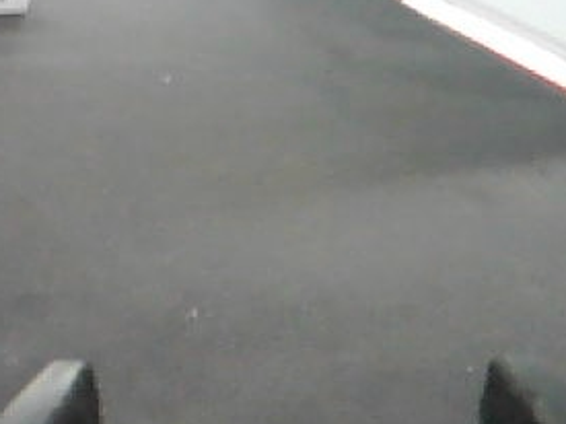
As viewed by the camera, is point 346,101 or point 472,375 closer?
point 472,375

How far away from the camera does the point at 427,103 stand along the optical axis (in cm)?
107.2

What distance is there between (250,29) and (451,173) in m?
0.397

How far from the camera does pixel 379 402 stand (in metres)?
0.604

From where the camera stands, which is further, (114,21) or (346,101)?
(114,21)

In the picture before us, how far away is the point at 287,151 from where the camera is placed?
91.4 centimetres

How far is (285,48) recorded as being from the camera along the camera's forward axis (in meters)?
1.175

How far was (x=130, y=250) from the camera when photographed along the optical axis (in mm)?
718

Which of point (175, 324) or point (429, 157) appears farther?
point (429, 157)

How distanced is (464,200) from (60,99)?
1.247 feet

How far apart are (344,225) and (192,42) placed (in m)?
0.426

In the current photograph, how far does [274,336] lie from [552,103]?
60.5 cm

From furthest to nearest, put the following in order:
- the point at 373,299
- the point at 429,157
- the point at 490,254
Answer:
the point at 429,157 > the point at 490,254 > the point at 373,299

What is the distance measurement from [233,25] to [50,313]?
0.659 m

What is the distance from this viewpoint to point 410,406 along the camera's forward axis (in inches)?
23.87

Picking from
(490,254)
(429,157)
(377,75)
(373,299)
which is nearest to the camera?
(373,299)

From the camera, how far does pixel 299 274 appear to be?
2.364ft

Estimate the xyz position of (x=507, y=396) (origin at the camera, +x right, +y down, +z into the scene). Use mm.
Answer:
(25, 21, 115)

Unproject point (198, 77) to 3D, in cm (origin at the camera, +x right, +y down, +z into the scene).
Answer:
(-8.8, -14.0, 104.9)

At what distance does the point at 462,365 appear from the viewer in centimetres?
65.2

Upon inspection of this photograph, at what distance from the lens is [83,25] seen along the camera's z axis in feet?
3.734

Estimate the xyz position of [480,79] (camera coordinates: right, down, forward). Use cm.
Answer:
(23.0, -15.5, 117.7)

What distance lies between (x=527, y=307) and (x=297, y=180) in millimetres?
232
